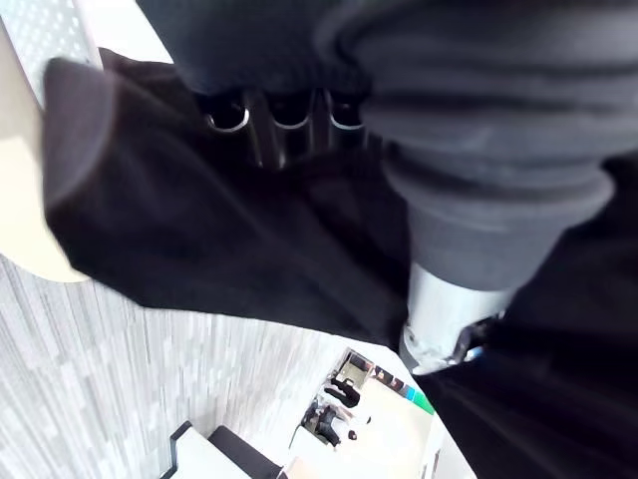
Operator: camera to the spot at (72, 352) distance pls
Use millimeters.
Robot: 846
Operator: Along the viewing direction, how far away is the spot at (459, 240), in millimeters?
Robot: 61
Operator: Quick check: how far is the spot at (447, 311) from the spot at (465, 223), in millimeters?
Robot: 32
Operator: What's the difference between how far the spot at (84, 331) is and how far the spot at (37, 25) is from the camera, in millimeters?
Robot: 697
Operator: In terms of distance to the camera, which is greater: the spot at (447, 311) or the spot at (526, 178)?
Robot: spot at (447, 311)
Operator: depth from camera for the spot at (465, 223)
Use millimeters.
Robot: 56
Operator: How far is it from the spot at (84, 331) over to the spot at (37, 25), in millimeters?
Robot: 946
